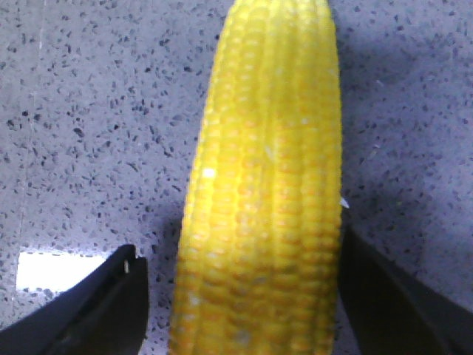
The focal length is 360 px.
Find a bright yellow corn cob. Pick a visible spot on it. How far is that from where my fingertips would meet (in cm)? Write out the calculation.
Where the fingertips would meet: at (243, 268), depth ≈ 11.7 cm
Bright yellow corn cob: at (255, 292), depth ≈ 9.9 cm
Ahead = object depth − fingertip depth = 9.9 − 11.7 = -1.8 cm
Right of the fingertips ≈ 0.3 cm
Down from the fingertips ≈ 0.1 cm
Total distance = √(ahead² + right² + down²) = √((-1.8)² + 0.3² + 0.1²) = 1.8 cm
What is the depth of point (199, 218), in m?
0.107
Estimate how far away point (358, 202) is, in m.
0.147
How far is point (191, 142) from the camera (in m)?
0.147
